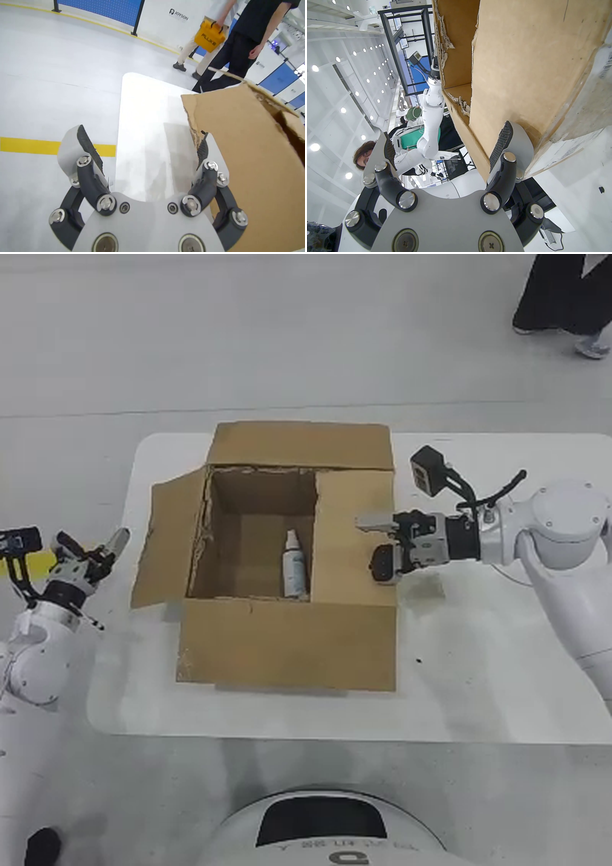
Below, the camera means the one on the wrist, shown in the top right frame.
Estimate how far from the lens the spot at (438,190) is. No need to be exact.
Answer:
18 inches
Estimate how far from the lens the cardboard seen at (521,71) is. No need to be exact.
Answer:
4 inches
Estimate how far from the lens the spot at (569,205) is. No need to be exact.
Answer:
8 inches
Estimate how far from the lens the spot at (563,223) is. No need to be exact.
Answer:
21 inches
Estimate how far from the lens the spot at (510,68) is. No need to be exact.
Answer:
4 inches
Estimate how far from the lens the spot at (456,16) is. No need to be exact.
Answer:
10 inches
